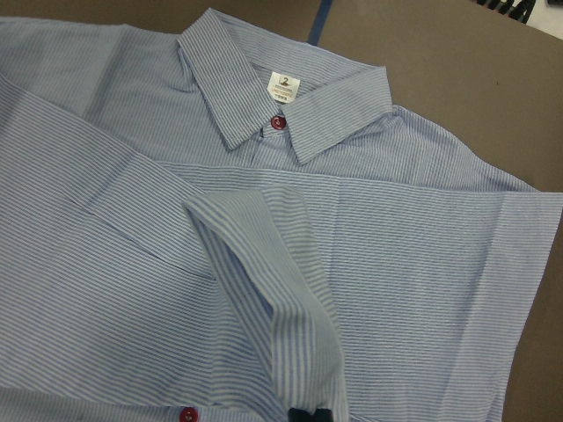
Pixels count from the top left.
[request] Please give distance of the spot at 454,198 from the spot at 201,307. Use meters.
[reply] About 0.236 m.
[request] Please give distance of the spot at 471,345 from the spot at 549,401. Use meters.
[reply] About 0.089 m.
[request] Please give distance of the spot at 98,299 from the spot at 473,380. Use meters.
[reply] About 0.298 m.
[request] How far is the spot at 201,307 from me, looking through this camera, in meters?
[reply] About 0.302 m.
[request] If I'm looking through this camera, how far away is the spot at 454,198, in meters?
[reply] About 0.364 m.
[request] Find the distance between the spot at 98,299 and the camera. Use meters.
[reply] About 0.297 m.
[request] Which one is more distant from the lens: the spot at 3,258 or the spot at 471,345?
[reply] The spot at 471,345.
